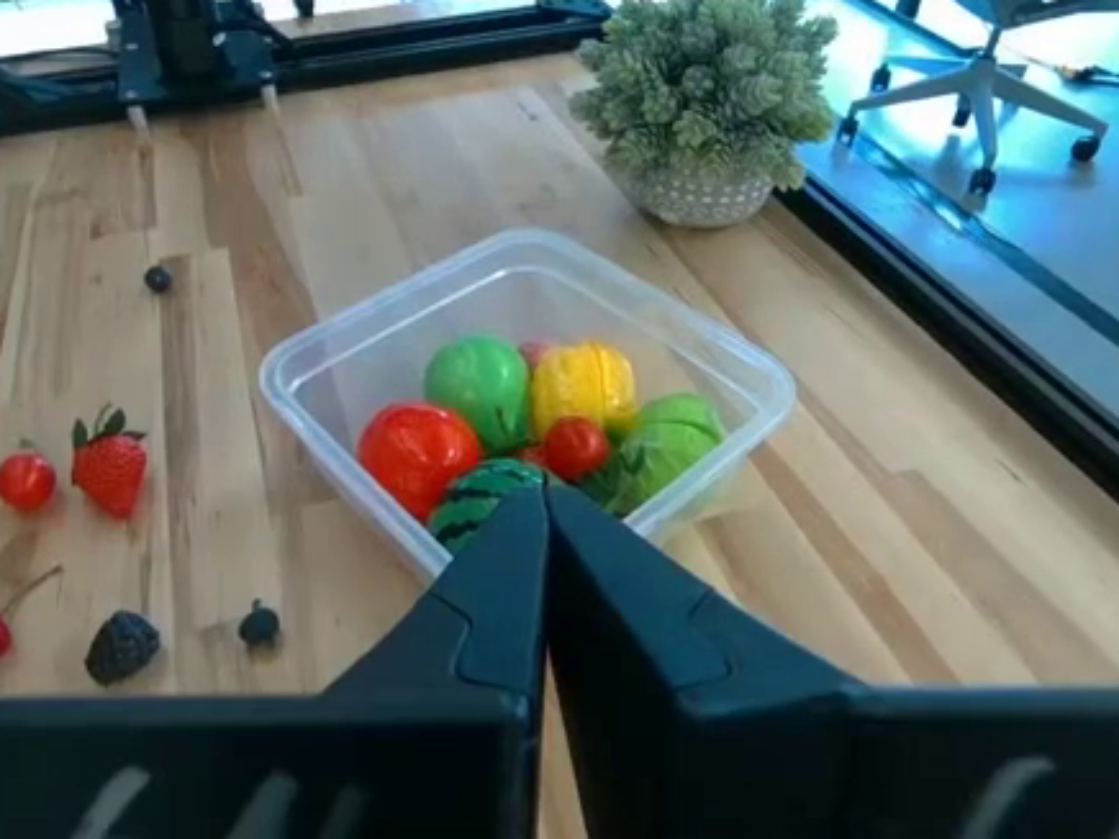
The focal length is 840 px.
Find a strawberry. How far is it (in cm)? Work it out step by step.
Location: (111, 457)
Opposite edges: (75, 461), (145, 461)
Size in pixels = 145 − 75 = 70 px
Real size ≈ 3.0 cm
Distance from the camera = focal length × real size ÷ size in pixels = 840 × 3.0 ÷ 70 = 36.0 cm
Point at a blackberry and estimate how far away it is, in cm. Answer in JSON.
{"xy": [124, 650], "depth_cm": 31.8}
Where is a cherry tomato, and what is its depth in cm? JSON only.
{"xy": [573, 442], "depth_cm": 34.4}
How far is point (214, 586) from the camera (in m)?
0.351
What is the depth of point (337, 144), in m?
0.641
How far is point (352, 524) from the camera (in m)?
0.373
